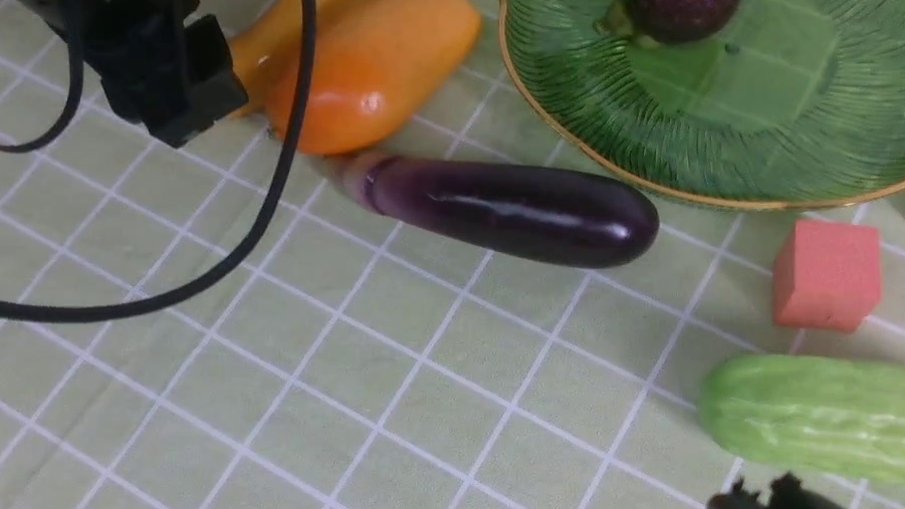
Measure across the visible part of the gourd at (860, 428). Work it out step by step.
Actual size ≈ 4.6 cm
Endpoints: (854, 478), (869, 361)
Apparent size = √((869 − 854)² + (478 − 361)²) = 118 px
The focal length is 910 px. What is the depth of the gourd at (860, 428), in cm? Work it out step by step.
Depth = focal length × actual size / apparent size = 910 × 4.6 / 118 = 35.5 cm
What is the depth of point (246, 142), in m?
0.49
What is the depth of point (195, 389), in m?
0.43
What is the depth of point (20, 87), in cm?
52.2
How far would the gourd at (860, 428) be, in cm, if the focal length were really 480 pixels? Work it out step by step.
Depth = focal length × actual size / apparent size = 480 × 4.6 / 118 = 18.7 cm
